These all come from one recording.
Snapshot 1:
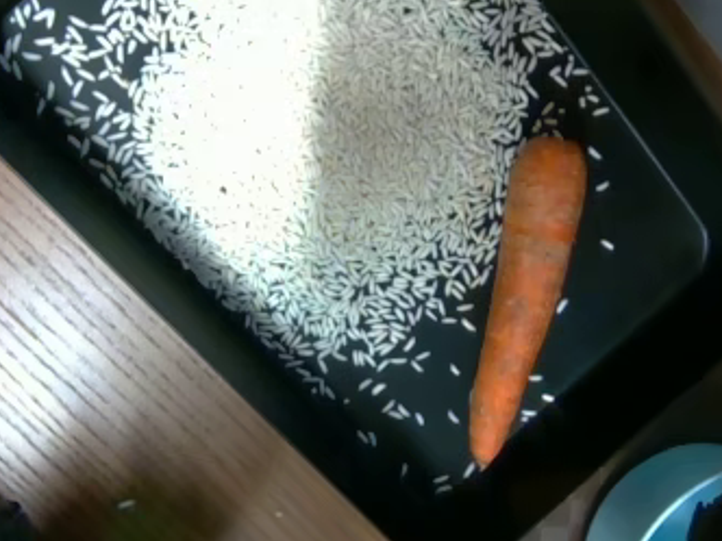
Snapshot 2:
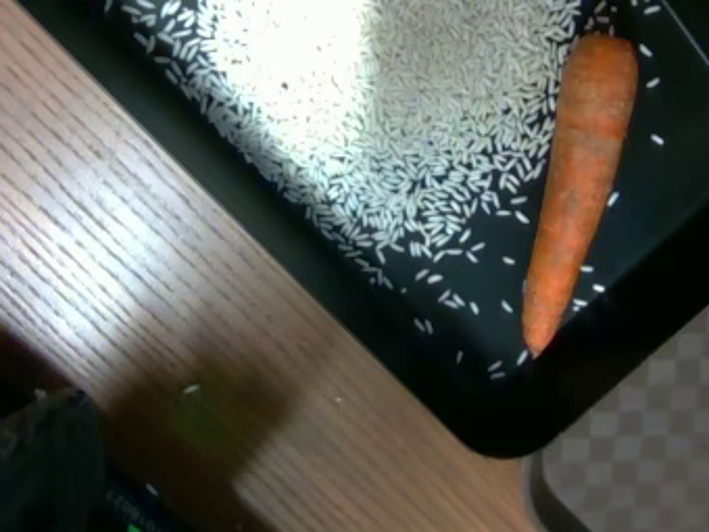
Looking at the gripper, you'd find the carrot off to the right in this shot.
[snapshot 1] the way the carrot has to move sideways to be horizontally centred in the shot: left.
